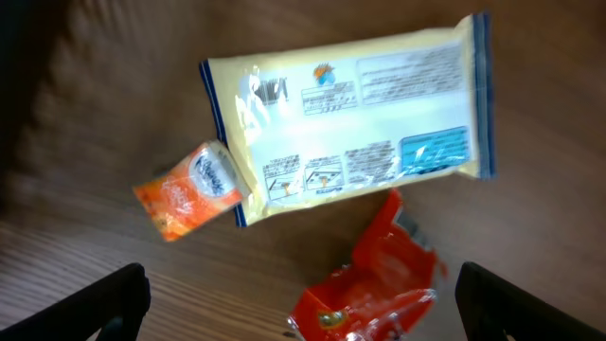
Operator: What distance along the pointing axis separates the jaws from the red packet near (371, 301)? A rough figure will do.
Robot: 103mm
Operator: Am I supposed to move up or down in my camera frame to point at the red packet near (371, 301)?
Robot: down
Operator: does the gripper need to shift left to line up with the red packet near (371, 301)
Answer yes or no.
Robot: no
